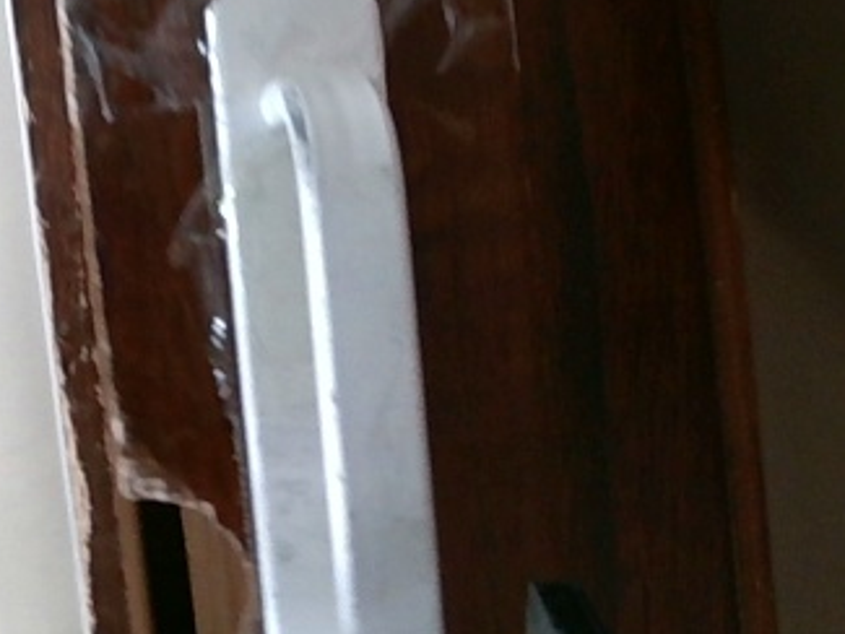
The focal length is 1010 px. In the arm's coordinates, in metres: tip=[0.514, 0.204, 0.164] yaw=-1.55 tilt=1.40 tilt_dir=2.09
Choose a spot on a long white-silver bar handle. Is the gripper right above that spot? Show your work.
Long white-silver bar handle: at (328, 414)
Where the gripper would land: (249, 540)
Error right in the picture ~ 0.006 m
Error up in the picture ~ 0.034 m
Picture right, in the arm's axes = (cos(yaw), sin(yaw)) = (cos(-1.55), sin(-1.55)) = (0.021, -1.000)
Picture up, in the arm's axes = (-sin(yaw), cos(yaw)) = (1.000, 0.021)
Move = error right * picture right + error up * picture up = 0.006 * (0.021, -1.000) + 0.034 * (1.000, 0.021) = (0.034, -0.005) m
New position = tip + move = (0.514, 0.204) + (0.034, -0.005) = (0.548, 0.199) m
Distance to move = sqrt(0.034**2 + (-0.005)**2) = 0.034 m
Lined up (within 0.02 m)? 0.034 >= 0.02, so no
